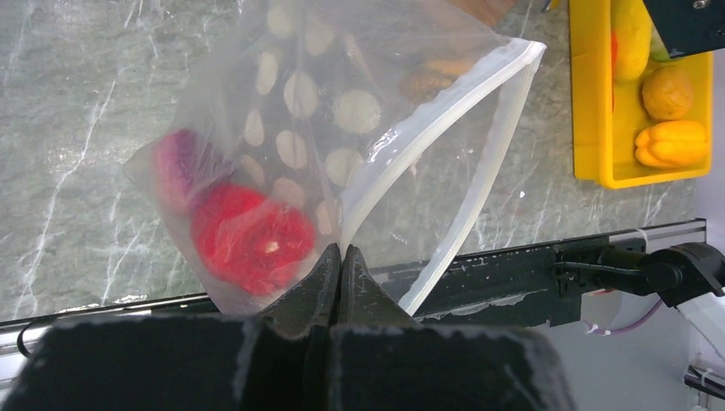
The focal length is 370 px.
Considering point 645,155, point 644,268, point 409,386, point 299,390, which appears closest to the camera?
point 409,386

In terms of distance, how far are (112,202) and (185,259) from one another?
0.08 metres

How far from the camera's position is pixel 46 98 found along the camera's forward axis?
1.009 feet

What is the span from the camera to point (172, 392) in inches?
1.18

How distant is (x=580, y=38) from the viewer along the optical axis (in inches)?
20.01

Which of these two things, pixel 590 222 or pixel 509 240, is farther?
pixel 590 222

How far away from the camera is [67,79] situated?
0.31 m

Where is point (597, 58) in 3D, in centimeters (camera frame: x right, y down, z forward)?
(31.4, -19.9, 48.7)

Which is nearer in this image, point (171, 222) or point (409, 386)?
point (409, 386)

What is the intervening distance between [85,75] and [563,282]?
24.81 inches

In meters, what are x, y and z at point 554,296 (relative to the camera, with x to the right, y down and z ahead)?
(0.288, 0.132, 0.547)

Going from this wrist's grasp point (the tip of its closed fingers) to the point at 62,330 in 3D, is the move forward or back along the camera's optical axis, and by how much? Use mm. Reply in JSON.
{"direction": "back", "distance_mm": 116}

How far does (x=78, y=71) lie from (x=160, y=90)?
64 millimetres

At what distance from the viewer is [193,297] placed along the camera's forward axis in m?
0.36

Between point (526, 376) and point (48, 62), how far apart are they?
1.358ft

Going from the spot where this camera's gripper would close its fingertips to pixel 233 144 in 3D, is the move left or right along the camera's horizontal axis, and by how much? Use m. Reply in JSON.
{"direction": "left", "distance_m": 0.081}

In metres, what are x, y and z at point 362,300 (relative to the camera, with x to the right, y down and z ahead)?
(0.000, 0.022, 0.088)

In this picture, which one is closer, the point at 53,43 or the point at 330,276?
the point at 330,276

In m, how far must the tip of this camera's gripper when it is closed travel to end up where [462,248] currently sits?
0.36

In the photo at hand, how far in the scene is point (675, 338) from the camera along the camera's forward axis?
0.68m

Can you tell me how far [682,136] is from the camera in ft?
1.78

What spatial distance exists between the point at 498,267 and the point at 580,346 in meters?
0.22

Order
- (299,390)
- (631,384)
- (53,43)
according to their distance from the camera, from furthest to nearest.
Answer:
(631,384), (53,43), (299,390)

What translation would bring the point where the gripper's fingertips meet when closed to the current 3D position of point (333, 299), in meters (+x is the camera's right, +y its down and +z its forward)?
(-0.001, 0.005, -0.058)

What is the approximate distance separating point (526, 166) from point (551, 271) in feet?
0.53

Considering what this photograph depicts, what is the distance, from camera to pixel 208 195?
244 millimetres

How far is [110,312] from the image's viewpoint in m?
0.34
